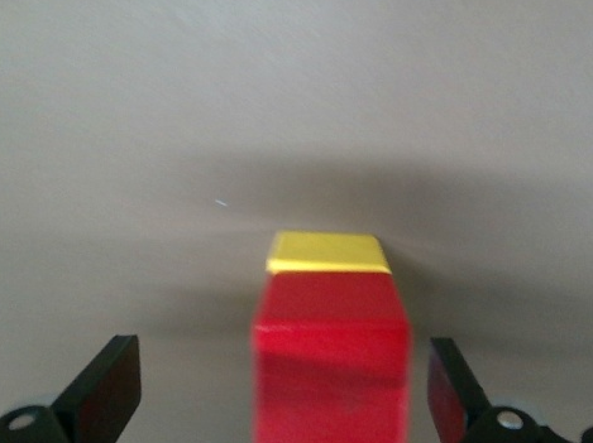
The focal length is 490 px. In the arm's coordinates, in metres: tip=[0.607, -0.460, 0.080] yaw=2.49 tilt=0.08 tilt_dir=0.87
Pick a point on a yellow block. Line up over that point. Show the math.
Yellow block: at (300, 251)
Going straight down, the gripper lands at: (285, 348)
Gap right in the image ~ 0.003 m
Gap up in the image ~ 0.012 m
Image right, in the arm's axes = (cos(yaw), sin(yaw)) = (cos(2.49), sin(2.49)) = (-0.795, 0.606)
Image up, in the arm's axes = (-sin(yaw), cos(yaw)) = (-0.606, -0.795)
Move = gap right * image right + gap up * image up = 0.003 * (-0.795, 0.606) + 0.012 * (-0.606, -0.795) = (-0.010, -0.008) m
New position = tip + move = (0.607, -0.460) + (-0.010, -0.008) = (0.597, -0.468) m
Length of the move = sqrt((-0.010)**2 + (-0.008)**2) = 0.013 m
Lined up before the move (within 0.02 m)? 0.013 < 0.02, so yes
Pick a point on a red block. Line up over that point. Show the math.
Red block: at (330, 331)
Going straight down, the gripper lands at: (285, 348)
Gap right in the image ~ 0.016 m
Gap up in the image ~ 0.009 m
Image right, in the arm's axes = (cos(yaw), sin(yaw)) = (cos(2.49), sin(2.49)) = (-0.795, 0.606)
Image up, in the arm's axes = (-sin(yaw), cos(yaw)) = (-0.606, -0.795)
Move = gap right * image right + gap up * image up = 0.016 * (-0.795, 0.606) + 0.009 * (-0.606, -0.795) = (-0.018, 0.003) m
New position = tip + move = (0.607, -0.460) + (-0.018, 0.003) = (0.589, -0.457) m
Length of the move = sqrt((-0.018)**2 + 0.003**2) = 0.018 m
Lined up before the move (within 0.02 m)? 0.018 < 0.02, so yes
